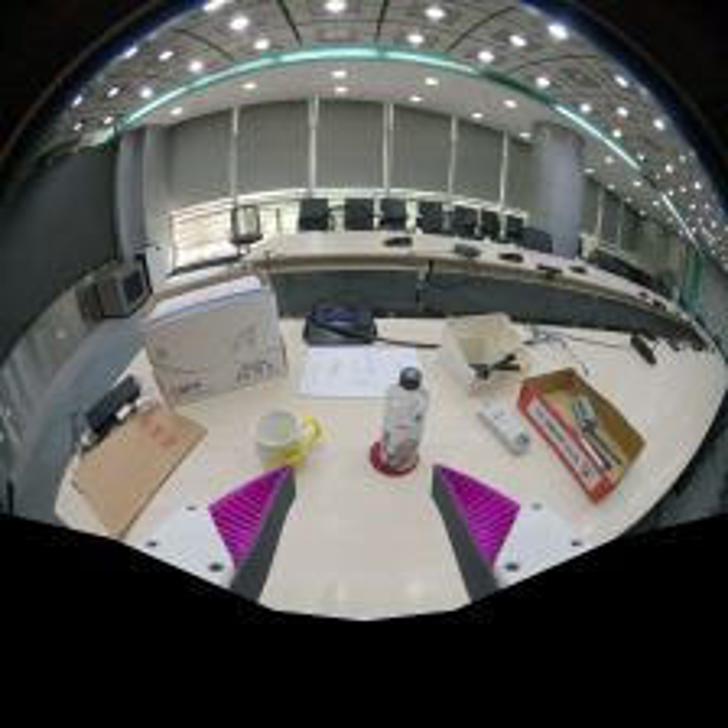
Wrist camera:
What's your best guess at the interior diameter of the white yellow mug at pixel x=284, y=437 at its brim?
3 inches

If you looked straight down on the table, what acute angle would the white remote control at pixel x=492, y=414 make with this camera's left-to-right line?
66 degrees

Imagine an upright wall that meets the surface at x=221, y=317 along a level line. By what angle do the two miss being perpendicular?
88 degrees

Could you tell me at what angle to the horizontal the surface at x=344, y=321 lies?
17 degrees

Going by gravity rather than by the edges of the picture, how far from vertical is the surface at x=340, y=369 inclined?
89 degrees

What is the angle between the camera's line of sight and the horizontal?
35 degrees

